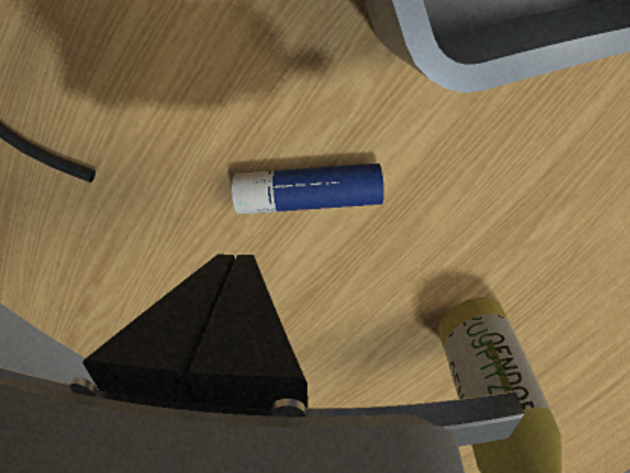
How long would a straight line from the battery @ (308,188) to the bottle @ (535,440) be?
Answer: Approximately 15.2 centimeters
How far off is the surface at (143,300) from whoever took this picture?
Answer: Approximately 22.7 centimeters
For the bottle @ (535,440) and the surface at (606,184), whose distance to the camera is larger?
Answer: The surface at (606,184)
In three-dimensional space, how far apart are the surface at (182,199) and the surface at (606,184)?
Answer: Approximately 23.1 centimeters
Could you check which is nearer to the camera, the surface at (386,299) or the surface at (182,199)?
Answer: The surface at (182,199)
